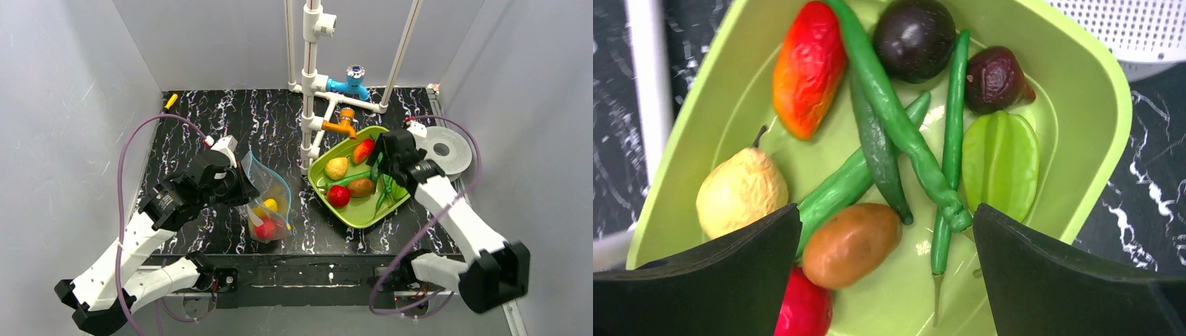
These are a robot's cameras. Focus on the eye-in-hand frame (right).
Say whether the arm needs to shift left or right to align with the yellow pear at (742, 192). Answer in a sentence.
With the gripper as reference, the yellow pear at (742, 192) sits to the left.
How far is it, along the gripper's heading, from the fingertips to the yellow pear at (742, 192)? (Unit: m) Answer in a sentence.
Only counting the approach direction, the yellow pear at (742, 192) is forward of the fingertip plane by 0.060 meters.
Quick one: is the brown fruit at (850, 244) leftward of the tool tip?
yes
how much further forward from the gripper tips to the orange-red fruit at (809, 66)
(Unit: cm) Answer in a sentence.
The along-axis distance from the fingertips to the orange-red fruit at (809, 66) works out to 13.7 centimeters.
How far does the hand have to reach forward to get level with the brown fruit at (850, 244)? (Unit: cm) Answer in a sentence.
To be level with the brown fruit at (850, 244), the gripper must still advance 2.5 centimeters.
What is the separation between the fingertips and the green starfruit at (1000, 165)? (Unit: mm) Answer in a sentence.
The separation between the fingertips and the green starfruit at (1000, 165) measures 115 millimeters.
